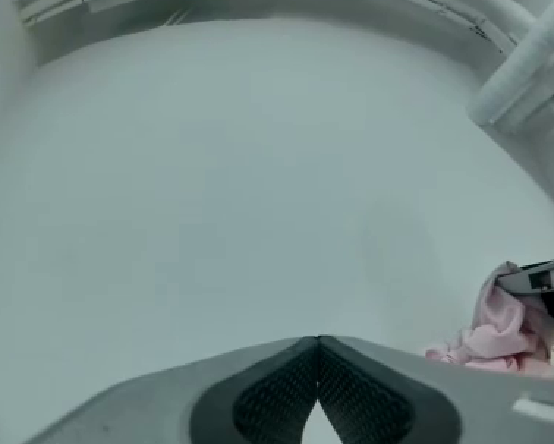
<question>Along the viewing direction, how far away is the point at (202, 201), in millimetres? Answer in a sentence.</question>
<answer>The distance from the camera to the point at (202, 201) is 580 mm.</answer>
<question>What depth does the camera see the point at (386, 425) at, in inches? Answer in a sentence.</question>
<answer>The estimated depth of the point at (386, 425) from the camera is 2.1 in.</answer>
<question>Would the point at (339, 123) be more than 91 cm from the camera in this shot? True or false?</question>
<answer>False.</answer>
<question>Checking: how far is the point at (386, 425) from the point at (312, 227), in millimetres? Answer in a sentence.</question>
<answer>A straight line from the point at (386, 425) to the point at (312, 227) would be 507 mm long.</answer>
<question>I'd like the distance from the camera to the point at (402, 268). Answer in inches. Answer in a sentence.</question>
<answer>Looking through the camera, the point at (402, 268) is about 20.2 in away.</answer>
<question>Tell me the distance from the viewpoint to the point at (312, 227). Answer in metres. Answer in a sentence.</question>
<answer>The point at (312, 227) lies at roughly 0.553 m from the camera.</answer>
